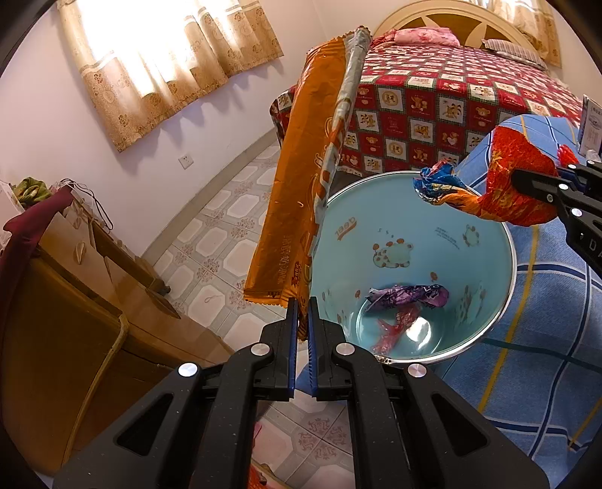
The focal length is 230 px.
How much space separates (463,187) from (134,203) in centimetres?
155.3

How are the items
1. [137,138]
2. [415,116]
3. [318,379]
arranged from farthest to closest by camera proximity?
1. [137,138]
2. [415,116]
3. [318,379]

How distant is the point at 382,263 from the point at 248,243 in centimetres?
90.4

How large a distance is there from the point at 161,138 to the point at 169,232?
63.1 centimetres

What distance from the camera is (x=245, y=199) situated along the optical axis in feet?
4.709

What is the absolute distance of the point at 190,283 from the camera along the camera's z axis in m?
1.133

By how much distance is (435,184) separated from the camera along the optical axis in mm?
183

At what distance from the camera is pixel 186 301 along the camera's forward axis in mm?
1062

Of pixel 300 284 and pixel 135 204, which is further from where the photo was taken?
pixel 135 204

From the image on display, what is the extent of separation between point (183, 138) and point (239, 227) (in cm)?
74.4

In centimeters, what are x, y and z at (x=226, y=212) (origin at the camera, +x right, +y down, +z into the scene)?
(-48.0, -22.5, 142.6)

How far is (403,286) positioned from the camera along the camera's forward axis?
353 mm

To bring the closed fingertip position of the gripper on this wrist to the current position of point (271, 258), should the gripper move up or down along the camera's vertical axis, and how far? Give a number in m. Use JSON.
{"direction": "up", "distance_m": 0.030}

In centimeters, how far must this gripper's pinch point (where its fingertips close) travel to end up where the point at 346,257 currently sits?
19.9

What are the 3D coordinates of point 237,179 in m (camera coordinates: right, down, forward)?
(-0.481, -0.509, 1.648)

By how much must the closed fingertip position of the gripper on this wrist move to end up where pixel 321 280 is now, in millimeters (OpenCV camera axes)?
(24, 5, 143)

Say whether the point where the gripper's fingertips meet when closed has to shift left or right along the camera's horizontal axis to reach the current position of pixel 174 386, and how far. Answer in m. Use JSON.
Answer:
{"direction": "left", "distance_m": 0.040}

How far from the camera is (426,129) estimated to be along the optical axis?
1.952 ft

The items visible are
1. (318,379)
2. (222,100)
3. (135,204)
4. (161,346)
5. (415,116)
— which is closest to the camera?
(318,379)

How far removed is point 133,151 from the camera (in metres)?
1.031

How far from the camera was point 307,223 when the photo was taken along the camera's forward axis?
0.096m

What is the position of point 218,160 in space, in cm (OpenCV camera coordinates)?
(-61.2, -64.3, 155.6)

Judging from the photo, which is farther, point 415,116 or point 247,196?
point 247,196

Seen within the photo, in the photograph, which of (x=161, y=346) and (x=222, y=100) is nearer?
(x=161, y=346)

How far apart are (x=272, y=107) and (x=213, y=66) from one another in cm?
76.5

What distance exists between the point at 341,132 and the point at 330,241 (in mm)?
206

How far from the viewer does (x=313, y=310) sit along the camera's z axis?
105mm
